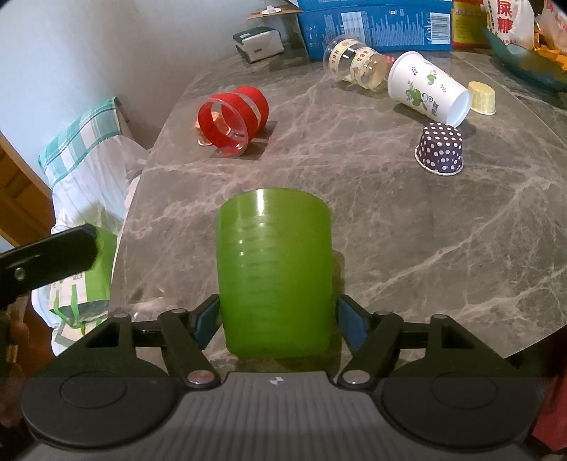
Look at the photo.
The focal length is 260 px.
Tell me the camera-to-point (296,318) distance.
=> 4.4 inches.
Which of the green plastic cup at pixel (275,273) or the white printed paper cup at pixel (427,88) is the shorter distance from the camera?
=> The green plastic cup.
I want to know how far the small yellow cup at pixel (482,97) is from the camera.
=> 8.4 inches.
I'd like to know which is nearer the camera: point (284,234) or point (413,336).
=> Point (413,336).
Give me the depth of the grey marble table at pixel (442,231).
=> 6.6 inches.
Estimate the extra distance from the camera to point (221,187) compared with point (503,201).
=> 3.9 inches.
